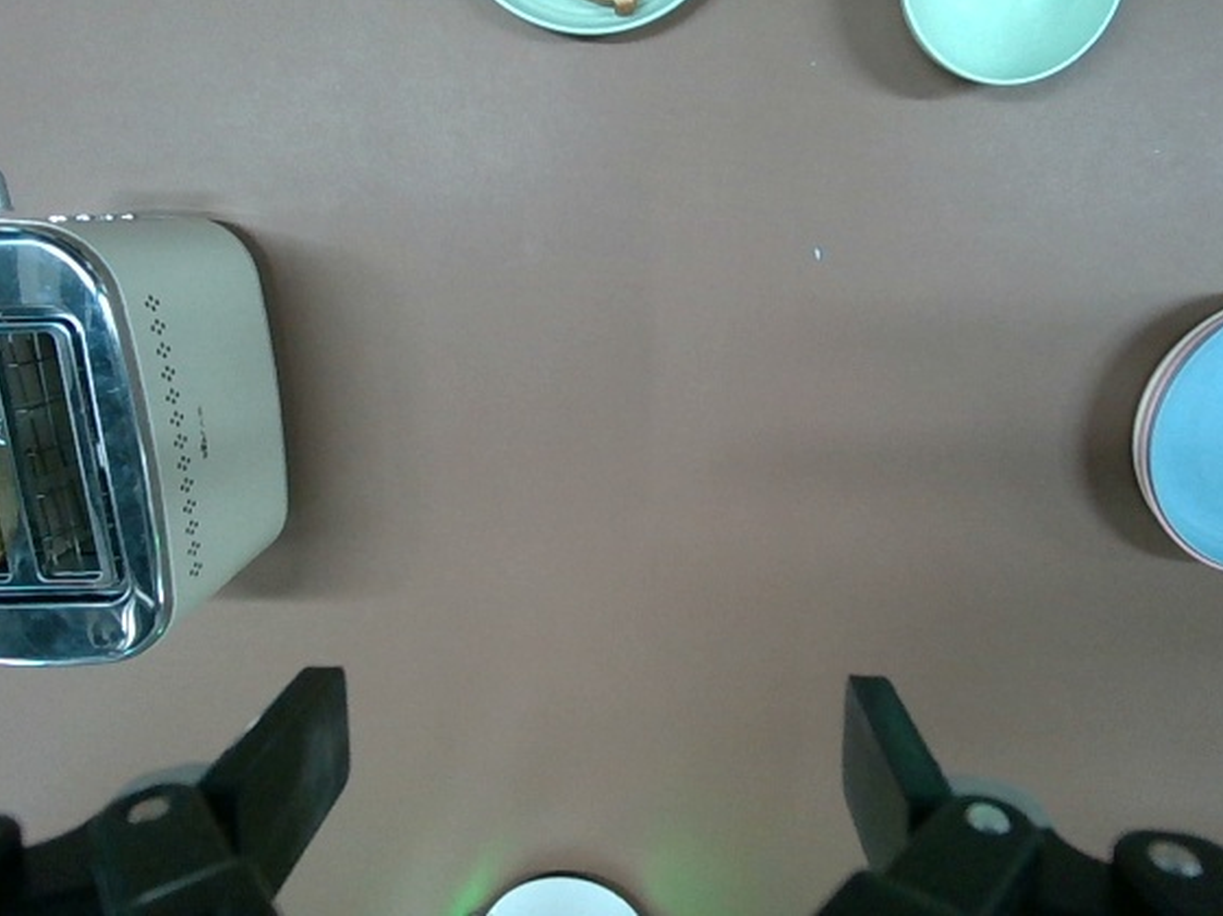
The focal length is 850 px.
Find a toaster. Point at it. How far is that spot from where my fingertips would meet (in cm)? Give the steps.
Where the fingertips would meet: pixel (597, 721), depth: about 16.4 cm
Toaster: pixel (112, 408), depth: about 44.3 cm
Ahead = object depth - fingertip depth = 44.3 - 16.4 = 27.9 cm
Right of the fingertips: about -27.4 cm
Down from the fingertips: about -5.9 cm
Distance = sqrt(ahead^2 + right^2 + down^2) = sqrt(27.9^2 + (-27.4)^2 + (-5.9)^2) = 39.5 cm
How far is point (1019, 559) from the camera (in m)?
0.634
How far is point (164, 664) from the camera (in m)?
0.670
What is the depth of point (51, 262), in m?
0.427
